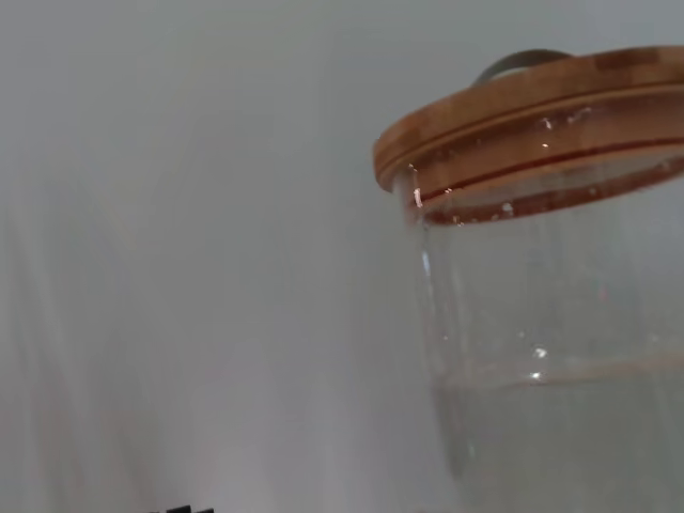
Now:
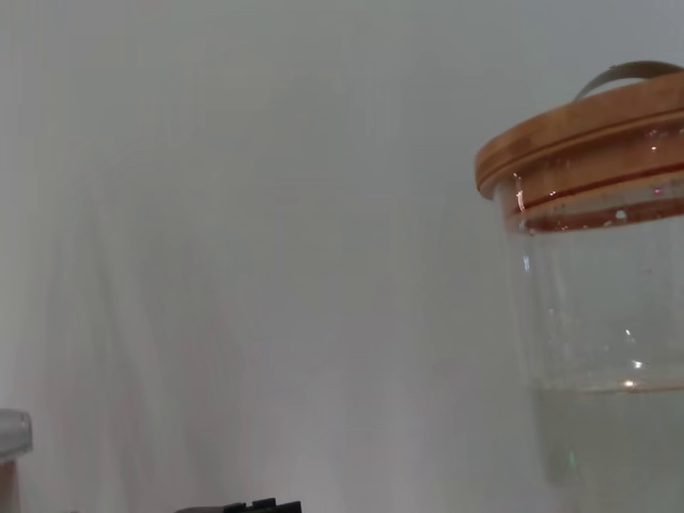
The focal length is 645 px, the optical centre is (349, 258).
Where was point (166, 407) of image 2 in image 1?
[70, 419]
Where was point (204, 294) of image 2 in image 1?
[108, 297]
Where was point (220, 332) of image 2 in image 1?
[126, 338]
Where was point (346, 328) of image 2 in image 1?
[259, 329]
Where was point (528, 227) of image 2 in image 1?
[424, 221]
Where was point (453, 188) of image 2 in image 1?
[364, 183]
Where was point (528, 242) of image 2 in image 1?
[424, 236]
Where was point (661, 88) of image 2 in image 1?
[545, 76]
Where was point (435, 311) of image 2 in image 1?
[348, 309]
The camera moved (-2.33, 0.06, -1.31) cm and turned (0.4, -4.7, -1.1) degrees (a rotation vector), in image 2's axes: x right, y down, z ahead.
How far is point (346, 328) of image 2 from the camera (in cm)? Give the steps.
In image 1: (259, 329)
Lens distortion: small
With the camera's turn undone = (259, 329) rotated by (-0.4, 4.7, 1.1) degrees = (311, 332)
Disparity in x = 311 - 346 = -35 px
Pixels from centre = 311 - 349 = -38 px
Depth = (focal length · move right - pixels from centre · move ahead) / disparity = (645 · (-2.33) - (-38) · (-1.31)) / (-35) = (-1502.85 - 49.78) / (-35) = -1552.63 / (-35) = 44.4 cm
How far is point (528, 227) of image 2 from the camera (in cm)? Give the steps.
In image 1: (424, 221)
Lens distortion: small
With the camera's turn undone = (424, 221) rotated by (-0.4, 4.7, 1.1) degrees = (479, 227)
Disparity in x = 479 - 528 = -49 px
Pixels from centre = 479 - 349 = 130 px
Depth = (focal length · move right - pixels from centre · move ahead) / disparity = (645 · (-2.33) - 130 · (-1.31)) / (-49) = (-1502.85 - (-170.3)) / (-49) = -1332.55 / (-49) = 27.2 cm
